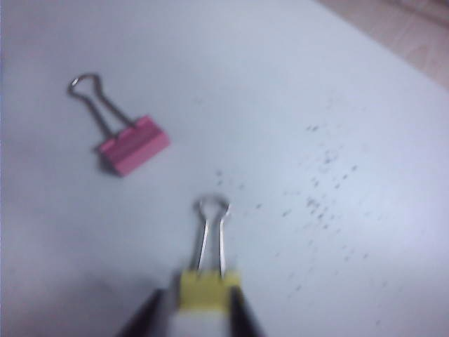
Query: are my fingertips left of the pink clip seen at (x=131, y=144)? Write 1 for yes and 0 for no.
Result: 0
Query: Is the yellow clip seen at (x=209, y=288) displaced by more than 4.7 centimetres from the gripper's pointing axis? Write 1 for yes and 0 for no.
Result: 0
